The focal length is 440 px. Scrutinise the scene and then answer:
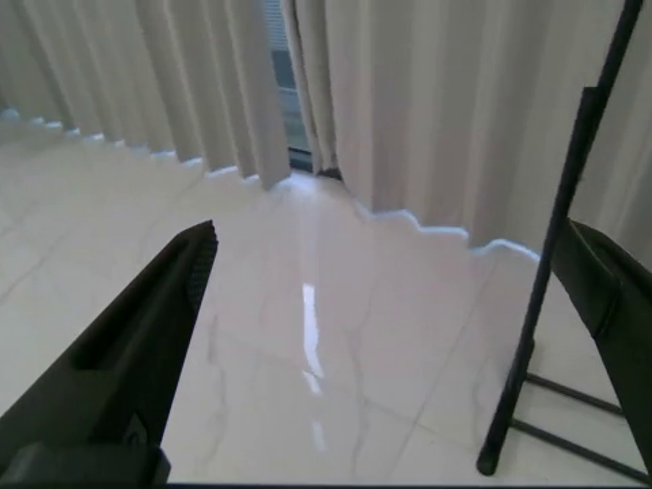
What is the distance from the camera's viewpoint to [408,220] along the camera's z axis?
64.52 inches

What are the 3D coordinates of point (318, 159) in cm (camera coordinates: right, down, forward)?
(-2.7, -36.0, 188.0)

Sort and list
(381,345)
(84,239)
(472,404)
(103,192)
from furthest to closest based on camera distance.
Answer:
(103,192) → (84,239) → (381,345) → (472,404)

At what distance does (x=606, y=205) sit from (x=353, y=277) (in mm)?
793

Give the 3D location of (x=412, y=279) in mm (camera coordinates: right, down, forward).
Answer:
(279, 111, 1401)

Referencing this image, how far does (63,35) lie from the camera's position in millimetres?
2214

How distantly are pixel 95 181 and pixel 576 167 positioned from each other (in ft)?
6.85

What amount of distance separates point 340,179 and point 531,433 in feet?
4.12

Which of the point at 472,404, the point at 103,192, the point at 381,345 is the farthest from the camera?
the point at 103,192

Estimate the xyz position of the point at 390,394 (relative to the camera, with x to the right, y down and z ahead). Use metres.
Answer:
(0.163, 0.375, 1.091)

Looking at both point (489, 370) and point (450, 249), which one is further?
point (450, 249)

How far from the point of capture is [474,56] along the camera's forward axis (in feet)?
4.06

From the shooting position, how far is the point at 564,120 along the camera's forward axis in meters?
1.19

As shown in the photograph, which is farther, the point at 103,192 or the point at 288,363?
the point at 103,192

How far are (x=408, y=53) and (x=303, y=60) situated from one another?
42.1cm

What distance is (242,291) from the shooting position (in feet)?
4.71

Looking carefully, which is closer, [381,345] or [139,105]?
[381,345]

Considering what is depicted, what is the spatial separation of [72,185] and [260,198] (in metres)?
0.95

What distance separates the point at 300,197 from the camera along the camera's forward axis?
1.84m

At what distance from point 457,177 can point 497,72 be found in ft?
1.25

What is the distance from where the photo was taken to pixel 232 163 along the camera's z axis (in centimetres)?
208.1

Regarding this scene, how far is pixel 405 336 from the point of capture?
1231 millimetres

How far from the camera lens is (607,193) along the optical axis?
4.078 feet
